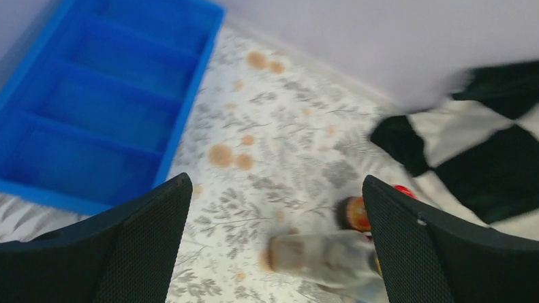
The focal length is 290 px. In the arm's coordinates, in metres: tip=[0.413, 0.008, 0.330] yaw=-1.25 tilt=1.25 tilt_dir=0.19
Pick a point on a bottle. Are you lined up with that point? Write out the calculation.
Bottle: pixel (332, 259)
Spot straight below the gripper: (204, 225)
Gap right in the picture ≈ 0.111 m
Gap up in the picture ≈ -0.043 m
Picture right, in the arm's axes = (cos(yaw), sin(yaw)) = (cos(-1.25), sin(-1.25)) = (0.315, -0.949)
Picture up, in the arm's axes = (-sin(yaw), cos(yaw)) = (0.949, 0.315)
Move = gap right · picture right + gap up · picture up = 0.111 · (0.315, -0.949) + (-0.043) · (0.949, 0.315) = (-0.006, -0.119) m
Goal = tip + move = (0.413, 0.008) + (-0.006, -0.119) = (0.407, -0.111) m
Distance to move = √((-0.006)² + (-0.119)²) = 0.119 m
Lined up (within 0.02 m)? 0.119 ≥ 0.02, so no
